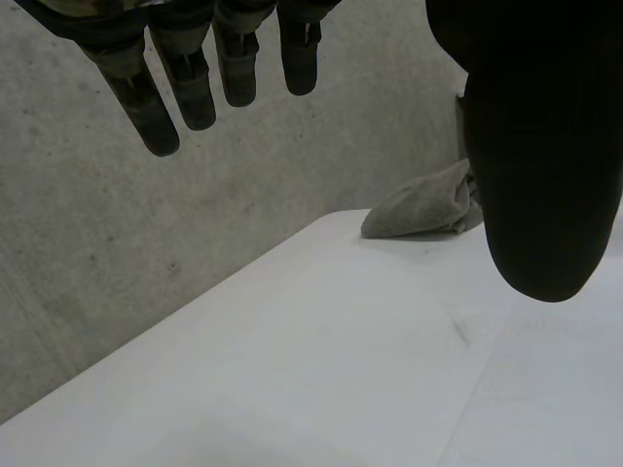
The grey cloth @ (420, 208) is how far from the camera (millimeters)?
I'd say 600 mm.
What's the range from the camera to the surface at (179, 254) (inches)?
27.7 in, roughly.
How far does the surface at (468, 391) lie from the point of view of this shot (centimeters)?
Somewhere near 31.0 cm.
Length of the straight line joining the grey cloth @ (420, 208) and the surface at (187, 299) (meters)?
About 0.448 m apart.
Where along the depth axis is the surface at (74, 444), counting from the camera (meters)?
0.412 m.
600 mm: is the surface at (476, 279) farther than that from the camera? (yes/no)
no
